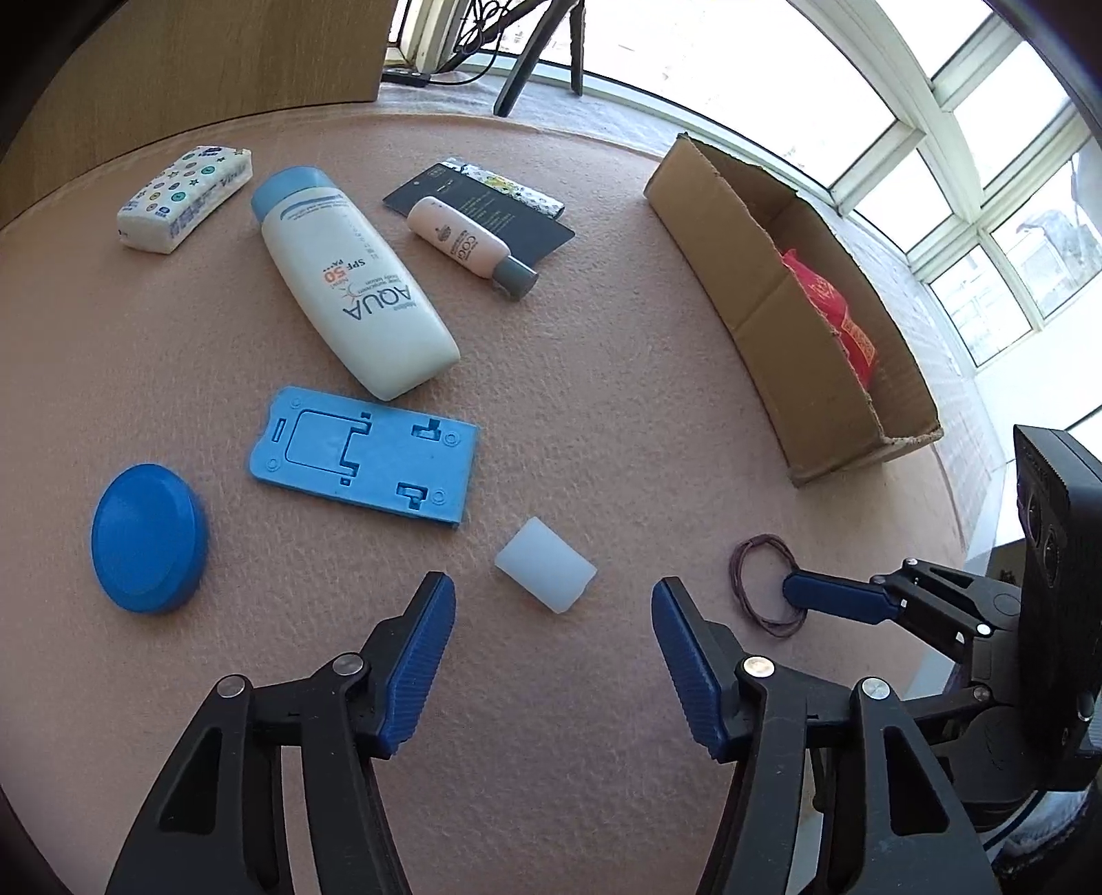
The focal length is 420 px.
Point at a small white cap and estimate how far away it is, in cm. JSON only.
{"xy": [537, 557], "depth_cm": 13.5}
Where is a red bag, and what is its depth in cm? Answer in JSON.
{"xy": [820, 293], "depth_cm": 22.2}
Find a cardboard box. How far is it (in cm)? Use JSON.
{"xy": [732, 219], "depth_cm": 20.8}
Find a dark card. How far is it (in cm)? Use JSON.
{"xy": [529, 234], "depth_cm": 20.1}
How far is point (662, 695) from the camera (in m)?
0.14
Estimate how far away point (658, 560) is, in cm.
16.2
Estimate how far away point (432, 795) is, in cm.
10.1
